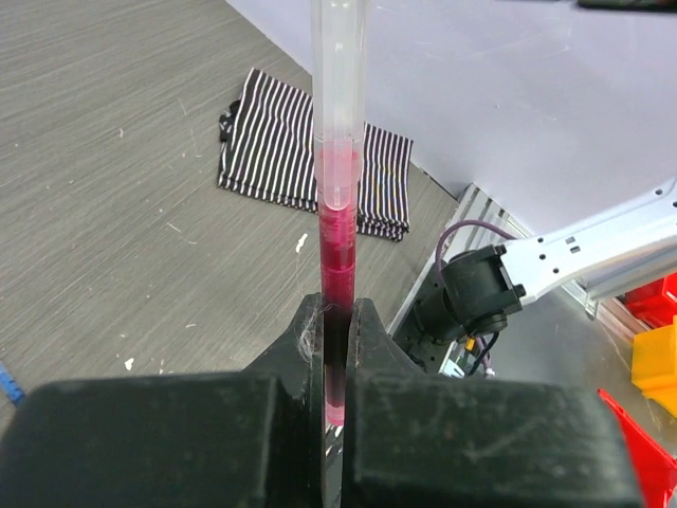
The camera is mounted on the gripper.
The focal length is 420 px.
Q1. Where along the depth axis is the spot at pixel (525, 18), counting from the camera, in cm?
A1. It's roughly 54.6 cm from the lens.

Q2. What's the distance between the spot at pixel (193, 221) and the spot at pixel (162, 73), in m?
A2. Best guess: 0.233 m.

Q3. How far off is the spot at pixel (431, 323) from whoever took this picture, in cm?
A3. The depth is 50.6 cm.

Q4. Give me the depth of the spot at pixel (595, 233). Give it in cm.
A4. Roughly 39.5 cm from the viewpoint.

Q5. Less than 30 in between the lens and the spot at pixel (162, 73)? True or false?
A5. true

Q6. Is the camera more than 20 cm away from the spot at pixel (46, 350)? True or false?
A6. true

